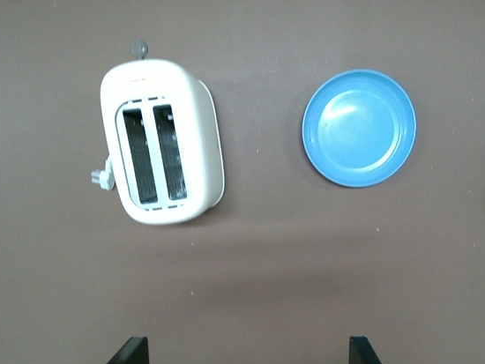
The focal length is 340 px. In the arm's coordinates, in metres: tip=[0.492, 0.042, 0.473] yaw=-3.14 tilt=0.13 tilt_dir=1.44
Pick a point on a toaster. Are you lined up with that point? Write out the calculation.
Toaster: at (162, 153)
Where the gripper would land: (270, 194)
Gap right in the image ≈ -0.145 m
Gap up in the image ≈ 0.082 m
Image right, in the arm's axes = (cos(yaw), sin(yaw)) = (cos(-3.14), sin(-3.14)) = (-1.000, -0.002)
Image up, in the arm's axes = (-sin(yaw), cos(yaw)) = (0.002, -1.000)
Move = gap right * image right + gap up * image up = -0.145 * (-1.000, -0.002) + 0.082 * (0.002, -1.000) = (0.145, -0.082) m
Target = tip + move = (0.492, 0.042) + (0.145, -0.082) = (0.637, -0.040) m
Length of the move = sqrt(0.145^2 + (-0.082)^2) = 0.167 m
Lined up (within 0.02 m)? 0.167 >= 0.02, so no
